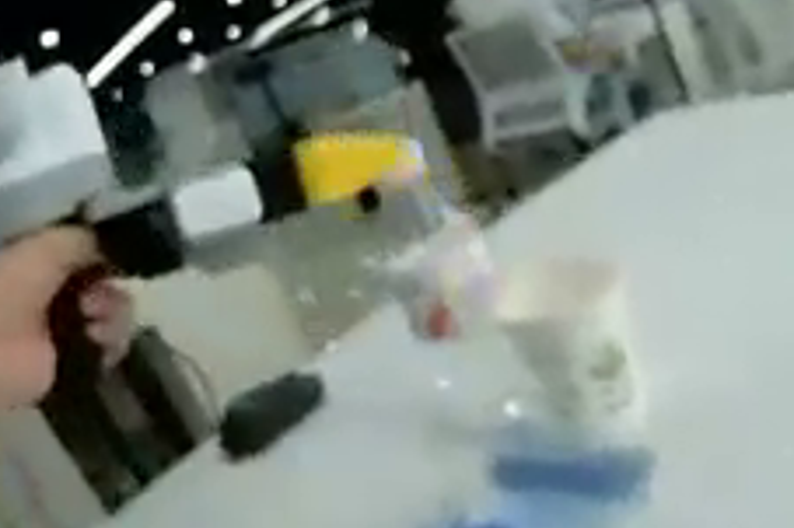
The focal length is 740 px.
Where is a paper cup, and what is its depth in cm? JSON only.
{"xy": [564, 309], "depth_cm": 37.7}
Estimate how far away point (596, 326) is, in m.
0.367
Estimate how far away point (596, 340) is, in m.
0.370
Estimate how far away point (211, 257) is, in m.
0.276
